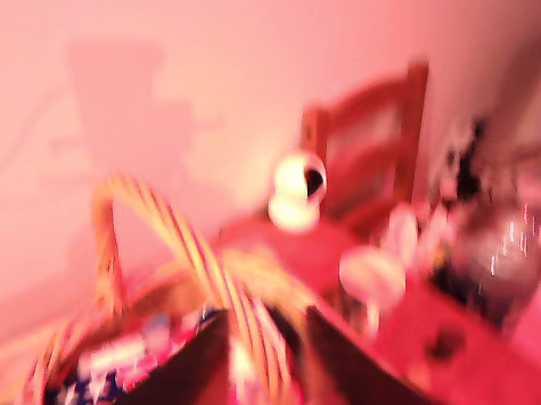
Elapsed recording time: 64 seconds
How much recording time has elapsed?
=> The elapsed recording time is 64 seconds.
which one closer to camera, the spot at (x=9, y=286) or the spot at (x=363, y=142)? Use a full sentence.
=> Between the spot at (x=9, y=286) and the spot at (x=363, y=142), the lens is nearest to the spot at (x=9, y=286).
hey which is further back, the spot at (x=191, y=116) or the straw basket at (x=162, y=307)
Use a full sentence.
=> In this photo, of the spot at (x=191, y=116) and the straw basket at (x=162, y=307), the more distant one is the spot at (x=191, y=116).
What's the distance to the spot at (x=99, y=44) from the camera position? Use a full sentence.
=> From where the picture was taken, the spot at (x=99, y=44) is about 506 millimeters away.
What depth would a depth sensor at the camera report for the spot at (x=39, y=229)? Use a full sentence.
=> The range from the camera to the spot at (x=39, y=229) is 567 millimeters.
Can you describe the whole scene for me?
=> The photo is blurry and tinted pink, with a woven basket with an arched handle in front. Behind it are a rounded white object with a dark spot, a wooden chair back, and a red surface with assorted items to the right. A shadow falls on the plain wall at the left.
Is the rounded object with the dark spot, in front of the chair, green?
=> No, it's white.
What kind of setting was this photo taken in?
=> It looks like an indoor spot beside a plain wall, all lit in a pinkish-red tint.
